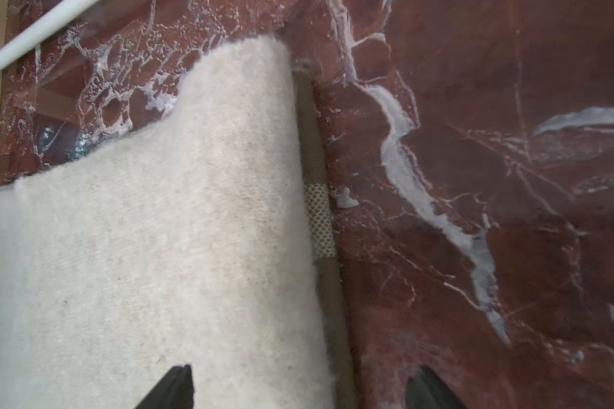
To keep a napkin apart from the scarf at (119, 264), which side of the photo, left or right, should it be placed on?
Right.
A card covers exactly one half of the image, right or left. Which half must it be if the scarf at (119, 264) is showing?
Right.
